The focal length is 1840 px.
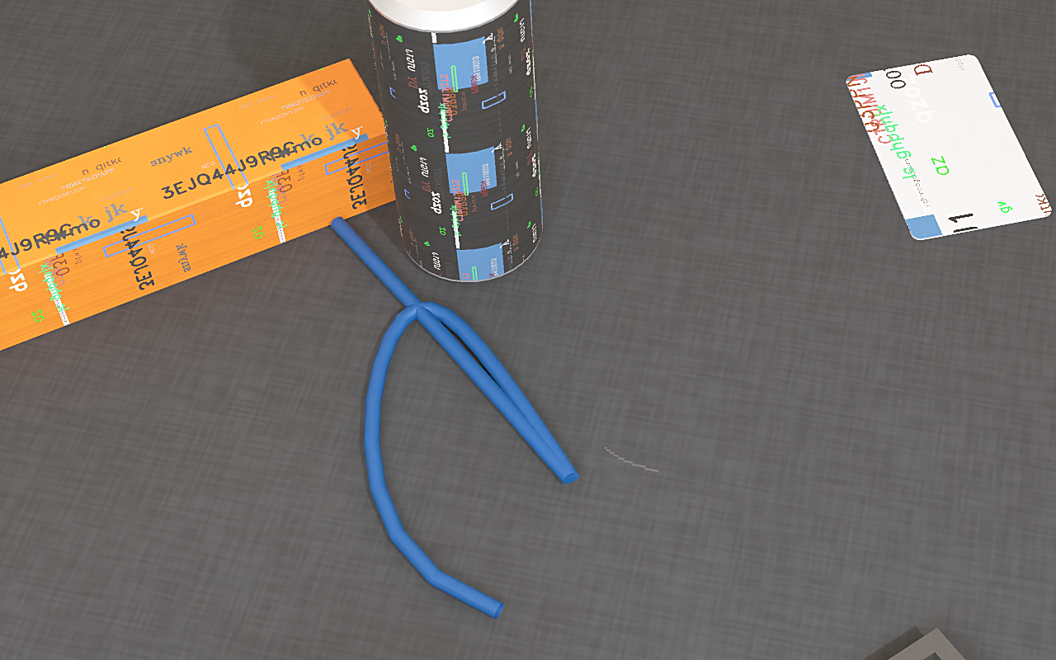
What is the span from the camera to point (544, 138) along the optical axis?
2.346 feet

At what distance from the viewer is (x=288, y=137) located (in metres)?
0.67

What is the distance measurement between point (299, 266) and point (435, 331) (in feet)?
0.21

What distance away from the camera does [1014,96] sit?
2.356 ft

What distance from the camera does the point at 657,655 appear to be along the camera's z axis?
22.87 inches

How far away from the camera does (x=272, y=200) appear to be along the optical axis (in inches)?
26.31

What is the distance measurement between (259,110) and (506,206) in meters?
0.10

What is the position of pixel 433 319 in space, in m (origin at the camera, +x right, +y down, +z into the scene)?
(-0.034, -0.004, 0.657)

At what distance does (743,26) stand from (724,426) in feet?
0.64

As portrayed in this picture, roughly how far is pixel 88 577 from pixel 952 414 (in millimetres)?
297

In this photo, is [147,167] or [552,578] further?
[147,167]

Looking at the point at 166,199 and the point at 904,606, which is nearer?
the point at 904,606

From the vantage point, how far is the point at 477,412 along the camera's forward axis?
2.097ft

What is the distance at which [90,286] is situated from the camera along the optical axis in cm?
65.9

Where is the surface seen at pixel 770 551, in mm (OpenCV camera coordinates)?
(79, 73, 602)

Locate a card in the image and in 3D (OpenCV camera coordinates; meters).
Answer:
[946, 148], at (0.160, -0.070, 0.702)

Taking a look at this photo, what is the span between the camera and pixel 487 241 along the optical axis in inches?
25.65
